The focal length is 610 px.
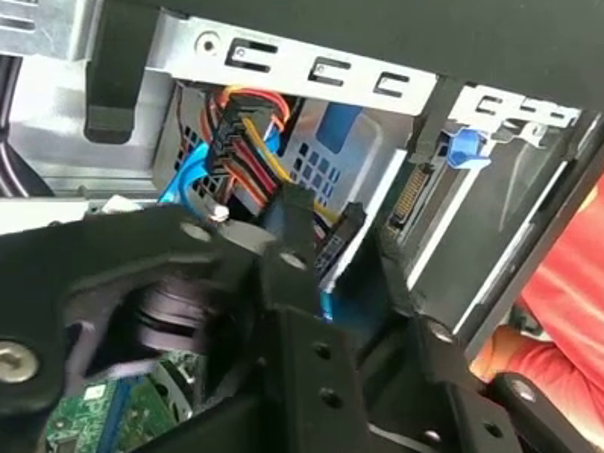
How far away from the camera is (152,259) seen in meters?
0.095

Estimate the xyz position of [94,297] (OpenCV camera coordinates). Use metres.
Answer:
(-0.030, 0.010, 0.086)

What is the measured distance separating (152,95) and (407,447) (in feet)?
0.856

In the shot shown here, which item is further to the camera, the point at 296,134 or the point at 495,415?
the point at 296,134

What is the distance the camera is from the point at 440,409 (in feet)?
0.319

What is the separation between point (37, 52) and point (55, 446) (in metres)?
0.369

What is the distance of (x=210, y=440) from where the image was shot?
0.074 metres

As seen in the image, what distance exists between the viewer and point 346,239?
0.496 feet

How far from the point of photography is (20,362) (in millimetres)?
66

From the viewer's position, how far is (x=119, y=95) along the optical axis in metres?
0.108

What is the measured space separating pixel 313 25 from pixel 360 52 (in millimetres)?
16

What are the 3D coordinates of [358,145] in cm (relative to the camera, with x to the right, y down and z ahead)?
(2.1, -2.9, 22.3)

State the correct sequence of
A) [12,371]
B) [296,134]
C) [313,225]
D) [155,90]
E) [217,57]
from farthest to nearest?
[155,90] → [296,134] → [313,225] → [217,57] → [12,371]

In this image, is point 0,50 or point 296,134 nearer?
point 0,50

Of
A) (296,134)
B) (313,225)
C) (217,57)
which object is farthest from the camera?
(296,134)

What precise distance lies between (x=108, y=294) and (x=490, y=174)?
233 mm

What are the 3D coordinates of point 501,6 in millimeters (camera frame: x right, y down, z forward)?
(50, -55, 155)

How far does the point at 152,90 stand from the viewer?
12.19 inches

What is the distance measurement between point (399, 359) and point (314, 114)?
14.3 cm

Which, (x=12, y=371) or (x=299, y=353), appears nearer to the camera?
(x=12, y=371)

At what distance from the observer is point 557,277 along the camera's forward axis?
779mm

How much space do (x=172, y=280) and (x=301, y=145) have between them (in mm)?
151

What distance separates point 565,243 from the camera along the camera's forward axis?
77.0 cm
